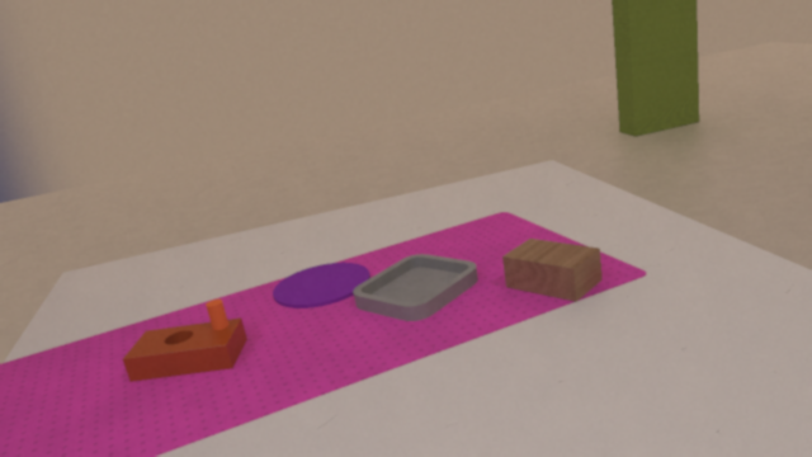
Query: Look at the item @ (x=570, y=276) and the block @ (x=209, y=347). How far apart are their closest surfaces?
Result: 0.24 m.
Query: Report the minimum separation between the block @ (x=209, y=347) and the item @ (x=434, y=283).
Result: 0.10 m.
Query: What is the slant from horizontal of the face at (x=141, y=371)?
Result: 90 deg.
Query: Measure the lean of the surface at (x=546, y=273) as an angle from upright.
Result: 0 deg.
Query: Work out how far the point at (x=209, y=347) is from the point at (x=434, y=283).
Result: 0.22 m.
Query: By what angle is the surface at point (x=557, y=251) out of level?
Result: 0 deg.
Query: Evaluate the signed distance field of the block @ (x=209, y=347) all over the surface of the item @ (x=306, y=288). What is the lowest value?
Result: 0.06 m.
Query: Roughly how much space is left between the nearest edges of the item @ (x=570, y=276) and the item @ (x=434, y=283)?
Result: 0.03 m.
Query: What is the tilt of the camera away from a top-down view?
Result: 71 deg.
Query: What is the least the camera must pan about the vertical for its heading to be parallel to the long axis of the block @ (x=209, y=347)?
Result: 85 deg.
